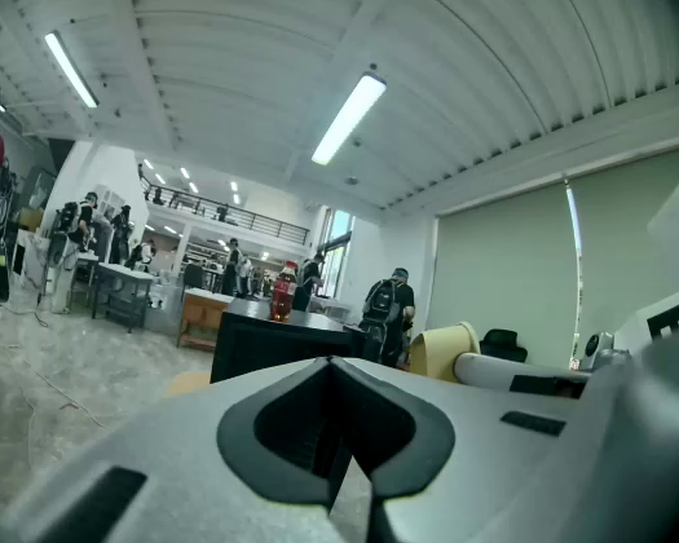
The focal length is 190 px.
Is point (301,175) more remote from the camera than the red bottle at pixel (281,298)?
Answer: Yes.
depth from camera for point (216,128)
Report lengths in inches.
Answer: About 74.5 inches.
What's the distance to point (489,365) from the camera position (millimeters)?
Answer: About 124 millimeters.
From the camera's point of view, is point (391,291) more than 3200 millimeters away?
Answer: No.
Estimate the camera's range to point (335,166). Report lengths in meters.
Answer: About 2.553 meters.
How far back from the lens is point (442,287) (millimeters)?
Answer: About 2423 millimeters.
